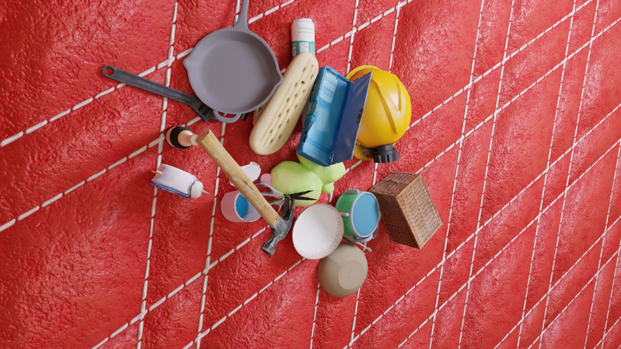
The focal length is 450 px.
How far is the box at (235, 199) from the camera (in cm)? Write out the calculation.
Endpoints: (251, 161), (251, 221)
True size ≈ 13.4 cm
Apparent size = 221 - 161 = 60 px
Depth = focal length × true size / apparent size = 450 × 13.4 / 60 = 100.5 cm
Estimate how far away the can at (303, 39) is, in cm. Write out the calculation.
Endpoints: (302, 18), (303, 52)
True size ≈ 8.1 cm
Apparent size = √((303 - 302)² + (52 - 18)²) = 34 px
Depth = focal length × true size / apparent size = 450 × 8.1 / 34 = 107.2 cm
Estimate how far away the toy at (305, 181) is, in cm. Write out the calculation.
Endpoints: (267, 176), (342, 176)
True size ≈ 18.1 cm
Apparent size = 342 - 267 = 75 px
Depth = focal length × true size / apparent size = 450 × 18.1 / 75 = 108.6 cm
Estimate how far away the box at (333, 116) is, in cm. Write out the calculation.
Endpoints: (343, 76), (321, 165)
True size ≈ 20.9 cm
Apparent size = √((343 - 321)² + (165 - 76)²) = 92 px
Depth = focal length × true size / apparent size = 450 × 20.9 / 92 = 102.2 cm
